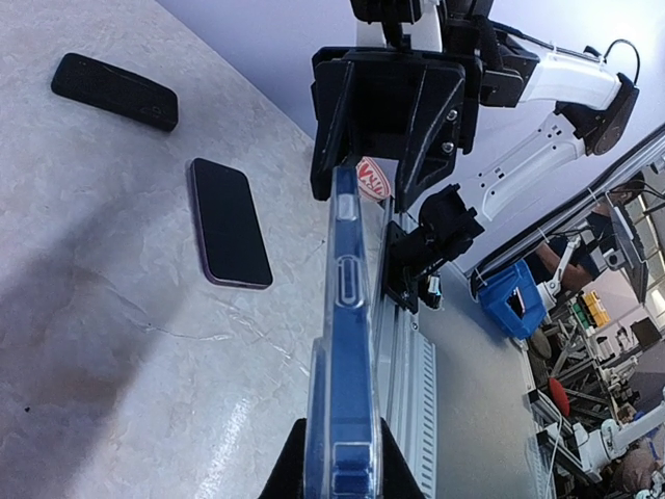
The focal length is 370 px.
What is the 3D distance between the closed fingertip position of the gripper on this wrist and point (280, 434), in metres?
0.191

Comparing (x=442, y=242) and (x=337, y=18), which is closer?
(x=442, y=242)

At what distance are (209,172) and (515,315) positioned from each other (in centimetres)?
71.3

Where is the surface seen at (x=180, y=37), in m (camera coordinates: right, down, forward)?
(-0.259, -0.358, 0.512)

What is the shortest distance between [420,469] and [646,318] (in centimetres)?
390.5

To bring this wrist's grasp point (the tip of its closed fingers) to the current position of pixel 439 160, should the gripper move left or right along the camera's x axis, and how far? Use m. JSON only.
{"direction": "right", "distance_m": 0.058}

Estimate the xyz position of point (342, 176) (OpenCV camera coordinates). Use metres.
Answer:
(0.003, -0.029, 0.141)

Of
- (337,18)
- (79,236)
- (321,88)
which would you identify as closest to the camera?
(321,88)

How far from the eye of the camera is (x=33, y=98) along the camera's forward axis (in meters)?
0.240

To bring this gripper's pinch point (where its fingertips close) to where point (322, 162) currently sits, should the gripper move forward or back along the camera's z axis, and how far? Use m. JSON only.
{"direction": "forward", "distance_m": 0.067}

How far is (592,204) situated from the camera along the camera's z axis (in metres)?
0.657

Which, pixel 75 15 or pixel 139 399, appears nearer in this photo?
pixel 139 399

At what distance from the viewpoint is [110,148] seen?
0.946 feet

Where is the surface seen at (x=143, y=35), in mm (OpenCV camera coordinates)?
(-284, -321, 434)

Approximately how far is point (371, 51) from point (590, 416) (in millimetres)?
3922

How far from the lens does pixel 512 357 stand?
771mm

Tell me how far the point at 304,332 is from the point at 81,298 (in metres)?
0.205

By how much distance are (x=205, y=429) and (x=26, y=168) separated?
0.779 ft

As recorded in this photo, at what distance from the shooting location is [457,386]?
1.629 ft

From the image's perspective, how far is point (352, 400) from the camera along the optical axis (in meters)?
0.061

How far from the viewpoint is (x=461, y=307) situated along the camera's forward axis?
2.273ft

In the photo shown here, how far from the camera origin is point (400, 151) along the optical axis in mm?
217

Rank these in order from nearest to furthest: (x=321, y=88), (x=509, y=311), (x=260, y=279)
1. (x=321, y=88)
2. (x=260, y=279)
3. (x=509, y=311)

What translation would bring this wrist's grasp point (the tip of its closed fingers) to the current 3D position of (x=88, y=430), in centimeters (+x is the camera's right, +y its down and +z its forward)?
(-14.1, 5.3, 6.6)

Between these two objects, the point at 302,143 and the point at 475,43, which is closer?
the point at 475,43

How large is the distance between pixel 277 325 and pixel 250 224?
0.110 m

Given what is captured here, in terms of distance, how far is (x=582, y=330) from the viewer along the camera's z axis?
319.5 centimetres
